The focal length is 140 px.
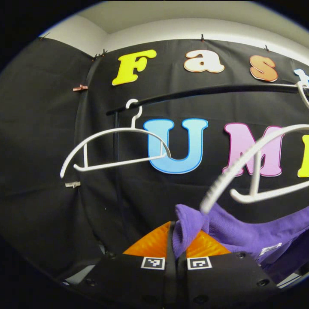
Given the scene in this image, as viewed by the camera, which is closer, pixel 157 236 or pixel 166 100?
pixel 157 236

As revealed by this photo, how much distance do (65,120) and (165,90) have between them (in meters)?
0.68

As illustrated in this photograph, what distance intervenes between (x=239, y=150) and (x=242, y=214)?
42.0cm

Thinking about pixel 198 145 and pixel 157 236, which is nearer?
pixel 157 236

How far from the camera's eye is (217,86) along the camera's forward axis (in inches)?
7.96

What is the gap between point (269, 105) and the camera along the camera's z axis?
50.2 centimetres

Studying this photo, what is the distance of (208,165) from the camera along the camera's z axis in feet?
2.12

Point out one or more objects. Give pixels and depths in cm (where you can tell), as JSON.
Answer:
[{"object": "purple knit garment", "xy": [267, 229]}, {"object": "bare white hanger", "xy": [279, 159]}, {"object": "black rail", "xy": [228, 89], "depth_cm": 19.1}]

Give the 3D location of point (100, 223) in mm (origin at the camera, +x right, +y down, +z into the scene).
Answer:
(-449, 602, 899)

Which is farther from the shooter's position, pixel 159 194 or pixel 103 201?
pixel 103 201

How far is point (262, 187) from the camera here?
54.4 cm

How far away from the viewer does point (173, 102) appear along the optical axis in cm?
67.3

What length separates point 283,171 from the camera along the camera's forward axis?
0.49 meters

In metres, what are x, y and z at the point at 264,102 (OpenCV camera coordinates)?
(0.577, -0.330, 0.513)

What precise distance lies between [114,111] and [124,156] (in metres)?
0.41

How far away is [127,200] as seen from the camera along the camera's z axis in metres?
0.83

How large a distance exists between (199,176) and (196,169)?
4.6 centimetres

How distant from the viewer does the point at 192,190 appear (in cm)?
68.3
